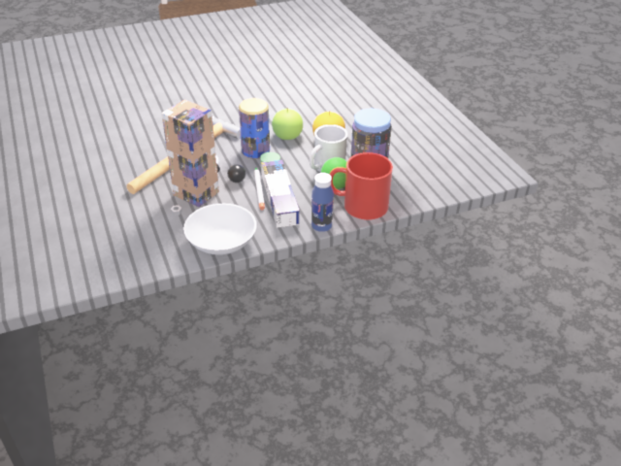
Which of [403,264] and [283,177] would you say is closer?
[283,177]

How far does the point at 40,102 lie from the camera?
1.74 meters

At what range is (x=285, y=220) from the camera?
137.1 cm

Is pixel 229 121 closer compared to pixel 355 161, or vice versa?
pixel 355 161

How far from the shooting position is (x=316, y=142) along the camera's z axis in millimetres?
1487

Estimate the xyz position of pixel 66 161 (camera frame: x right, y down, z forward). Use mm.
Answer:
(-546, -160, 1543)

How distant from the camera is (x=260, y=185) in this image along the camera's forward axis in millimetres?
1467

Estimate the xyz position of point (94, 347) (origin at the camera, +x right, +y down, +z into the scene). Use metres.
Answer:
(-0.687, 0.363, 2.193)

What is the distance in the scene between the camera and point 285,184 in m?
1.43

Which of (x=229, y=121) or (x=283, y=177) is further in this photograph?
(x=229, y=121)

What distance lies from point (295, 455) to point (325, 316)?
52.6 cm

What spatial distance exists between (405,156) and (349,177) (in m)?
0.26

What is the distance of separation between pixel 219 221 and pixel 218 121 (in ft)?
1.16

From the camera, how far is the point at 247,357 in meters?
2.17

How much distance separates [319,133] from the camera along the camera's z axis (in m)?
1.52

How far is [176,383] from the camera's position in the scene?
6.850ft

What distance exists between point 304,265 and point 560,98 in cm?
176.2
